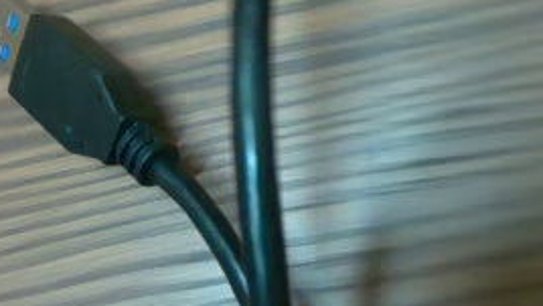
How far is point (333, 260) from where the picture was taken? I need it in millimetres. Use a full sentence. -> The z-distance from the camera to point (333, 260) is 110 millimetres.
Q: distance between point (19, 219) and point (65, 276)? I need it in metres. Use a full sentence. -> Point (65, 276) lies at a distance from point (19, 219) of about 0.014 metres.
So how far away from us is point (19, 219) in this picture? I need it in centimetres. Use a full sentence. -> Point (19, 219) lies at roughly 12.2 centimetres from the camera.
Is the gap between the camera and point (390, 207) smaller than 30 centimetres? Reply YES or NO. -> YES
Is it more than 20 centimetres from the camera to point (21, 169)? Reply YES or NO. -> NO
